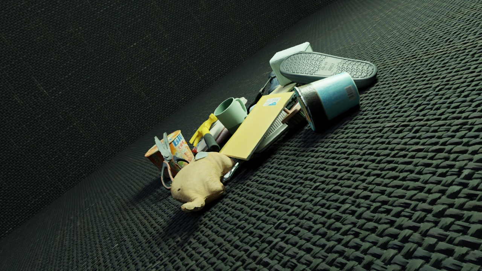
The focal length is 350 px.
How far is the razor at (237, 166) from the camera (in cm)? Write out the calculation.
Edge pixels: (222, 182), (253, 153)
Physical size parallel to the image plane ~ 10.0 cm
Size in the image = sqrt((253 - 222)**2 + (182 - 153)**2) = 42 px
Depth = focal length * physical size / size in the image = 350 * 10.0 / 42 = 83.3 cm
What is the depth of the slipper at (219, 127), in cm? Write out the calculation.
Edge pixels: (243, 97), (199, 151)
Physical size parallel to the image plane ~ 24.9 cm
Size in the image = sqrt((243 - 199)**2 + (151 - 97)**2) = 70 px
Depth = focal length * physical size / size in the image = 350 * 24.9 / 70 = 124.5 cm
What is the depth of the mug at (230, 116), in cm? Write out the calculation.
Edge pixels: (222, 123), (244, 103)
Physical size parallel to the image plane ~ 10.0 cm
Size in the image = sqrt((244 - 222)**2 + (123 - 103)**2) = 30 px
Depth = focal length * physical size / size in the image = 350 * 10.0 / 30 = 116.7 cm
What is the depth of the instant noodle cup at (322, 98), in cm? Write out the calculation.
Edge pixels: (302, 111), (356, 86)
Physical size parallel to the image plane ~ 13.4 cm
Size in the image = sqrt((356 - 302)**2 + (111 - 86)**2) = 60 px
Depth = focal length * physical size / size in the image = 350 * 13.4 / 60 = 78.2 cm
